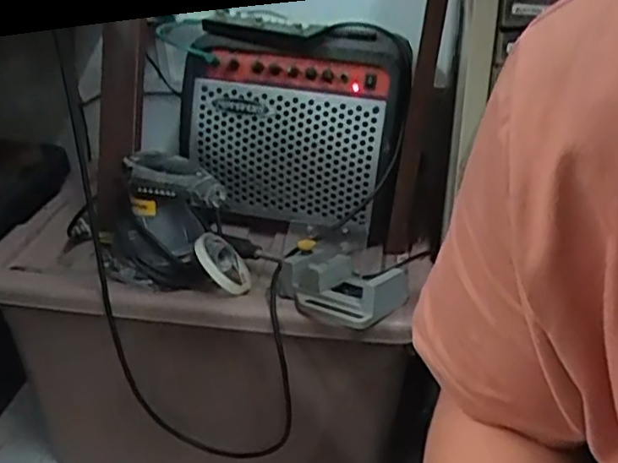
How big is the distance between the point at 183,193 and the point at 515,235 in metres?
0.560

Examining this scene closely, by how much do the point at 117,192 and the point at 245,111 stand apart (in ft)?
0.655

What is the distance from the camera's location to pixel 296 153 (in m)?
0.894

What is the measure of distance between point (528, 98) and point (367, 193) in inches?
24.10

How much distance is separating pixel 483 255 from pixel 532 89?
0.308ft

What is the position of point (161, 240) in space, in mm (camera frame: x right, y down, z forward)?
(-184, 11, 824)

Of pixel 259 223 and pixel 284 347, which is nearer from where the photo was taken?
pixel 284 347

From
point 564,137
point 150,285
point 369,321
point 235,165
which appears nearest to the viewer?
point 564,137

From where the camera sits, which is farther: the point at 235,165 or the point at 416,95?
the point at 235,165

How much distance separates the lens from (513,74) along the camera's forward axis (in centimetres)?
28.8

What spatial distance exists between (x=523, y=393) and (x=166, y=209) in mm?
511

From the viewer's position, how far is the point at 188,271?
2.674 feet

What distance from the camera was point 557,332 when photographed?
0.276 metres

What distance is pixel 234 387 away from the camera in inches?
33.56

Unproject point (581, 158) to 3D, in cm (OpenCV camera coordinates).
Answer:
(10.1, -2.7, 24.4)

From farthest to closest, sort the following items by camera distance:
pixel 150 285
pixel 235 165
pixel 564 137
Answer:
pixel 235 165
pixel 150 285
pixel 564 137

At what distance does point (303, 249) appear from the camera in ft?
2.662

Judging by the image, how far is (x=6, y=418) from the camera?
1053mm

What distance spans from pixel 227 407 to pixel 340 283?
0.234 metres

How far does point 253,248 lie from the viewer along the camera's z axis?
2.857ft

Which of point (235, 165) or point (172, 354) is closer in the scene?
point (172, 354)

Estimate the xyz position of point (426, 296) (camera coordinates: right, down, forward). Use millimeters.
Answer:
(77, 42, 430)

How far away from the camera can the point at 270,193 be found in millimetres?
935
